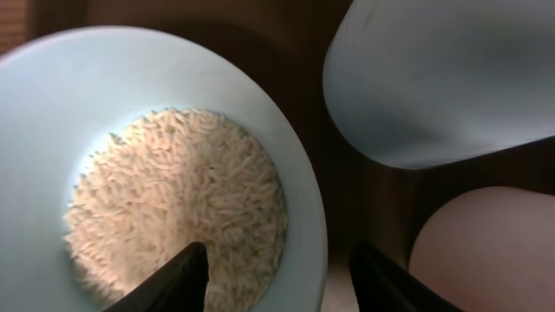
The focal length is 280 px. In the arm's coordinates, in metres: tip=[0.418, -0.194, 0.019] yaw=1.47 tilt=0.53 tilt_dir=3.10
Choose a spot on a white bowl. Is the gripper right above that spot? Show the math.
White bowl: at (85, 79)
Going straight down, the gripper lands at: (278, 246)
Gap right in the image ~ -0.064 m
Gap up in the image ~ 0.058 m
Image right, in the arm's axes = (cos(yaw), sin(yaw)) = (cos(1.47), sin(1.47)) = (0.101, 0.995)
Image up, in the arm's axes = (-sin(yaw), cos(yaw)) = (-0.995, 0.101)
Move = gap right * image right + gap up * image up = -0.064 * (0.101, 0.995) + 0.058 * (-0.995, 0.101) = (-0.064, -0.058) m
Target = tip + move = (0.418, -0.194) + (-0.064, -0.058) = (0.354, -0.252) m
Length of the move = sqrt((-0.064)**2 + (-0.058)**2) = 0.086 m
Lined up (within 0.02 m)? 0.086 >= 0.02, so no
